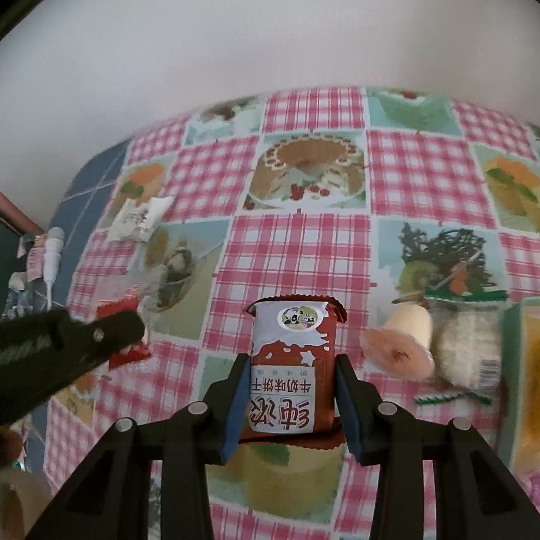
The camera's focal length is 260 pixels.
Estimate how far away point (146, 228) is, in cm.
23.8
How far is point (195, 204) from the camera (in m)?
0.252
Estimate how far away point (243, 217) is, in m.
0.229
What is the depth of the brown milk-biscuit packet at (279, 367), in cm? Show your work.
Actual size ≈ 3.4 cm
Endpoints: (250, 366), (334, 371)
Size in pixels = sqrt((334 - 250)^2 + (371 - 366)^2) = 84 px
Distance = focal length * actual size / size in pixels = 260 * 3.4 / 84 = 10.5 cm
